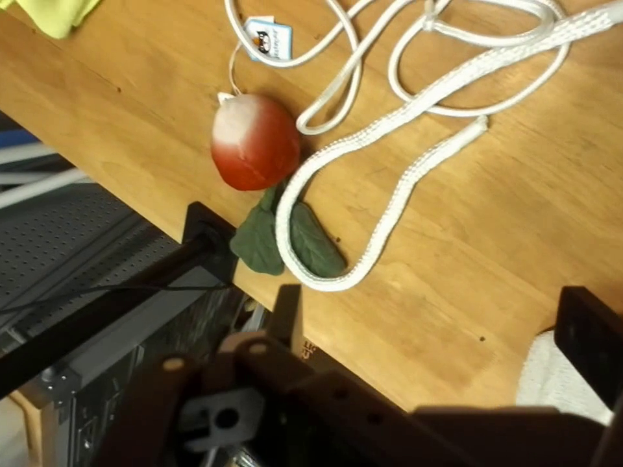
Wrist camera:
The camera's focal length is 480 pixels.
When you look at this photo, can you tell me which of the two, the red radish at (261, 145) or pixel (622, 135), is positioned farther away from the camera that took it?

The red radish at (261, 145).

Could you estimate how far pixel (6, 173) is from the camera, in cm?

122.4 cm.

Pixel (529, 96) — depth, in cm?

31.7 cm.

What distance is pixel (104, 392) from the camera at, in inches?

45.2 in.

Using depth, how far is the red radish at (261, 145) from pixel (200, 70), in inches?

5.3 in.

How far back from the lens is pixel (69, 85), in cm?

57.9 cm.

